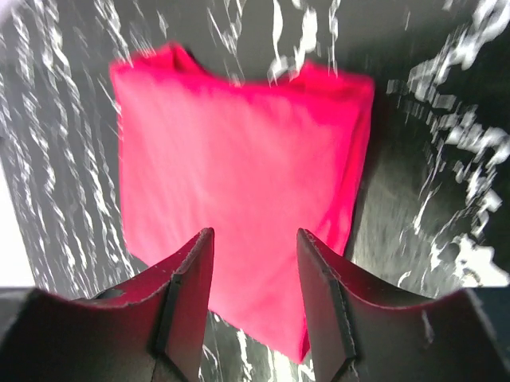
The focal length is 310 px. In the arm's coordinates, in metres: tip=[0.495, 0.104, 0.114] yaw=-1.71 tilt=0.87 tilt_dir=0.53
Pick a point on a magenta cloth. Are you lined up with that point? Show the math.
Magenta cloth: at (256, 162)
Spot straight below the gripper: (320, 203)
Error right in the image ~ -0.048 m
Error up in the image ~ 0.024 m
Image right, in the arm's axes = (cos(yaw), sin(yaw)) = (cos(-1.71), sin(-1.71)) = (-0.139, -0.990)
Image up, in the arm's axes = (-sin(yaw), cos(yaw)) = (0.990, -0.139)
Move = error right * image right + error up * image up = -0.048 * (-0.139, -0.990) + 0.024 * (0.990, -0.139) = (0.030, 0.044) m
New position = tip + move = (0.495, 0.104) + (0.030, 0.044) = (0.525, 0.148) m
Distance to move = sqrt(0.030**2 + 0.044**2) = 0.053 m
Lined up (within 0.02 m)? 0.053 >= 0.02, so no
